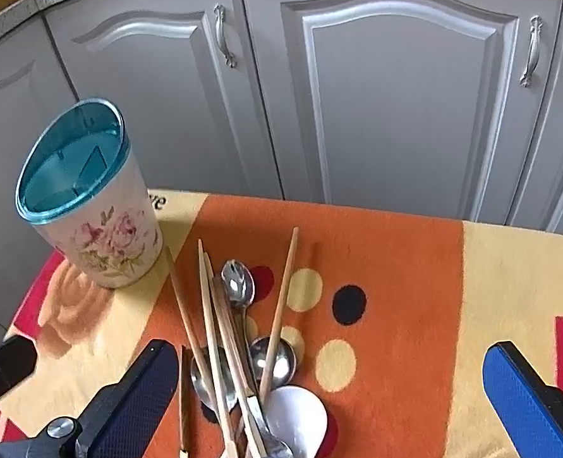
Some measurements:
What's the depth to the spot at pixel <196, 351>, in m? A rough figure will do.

0.28 m

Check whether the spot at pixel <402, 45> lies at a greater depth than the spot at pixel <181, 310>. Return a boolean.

true

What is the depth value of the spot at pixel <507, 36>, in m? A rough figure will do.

0.40 m

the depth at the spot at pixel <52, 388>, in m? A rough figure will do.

0.29 m

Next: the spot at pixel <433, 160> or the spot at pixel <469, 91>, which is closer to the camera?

the spot at pixel <469, 91>

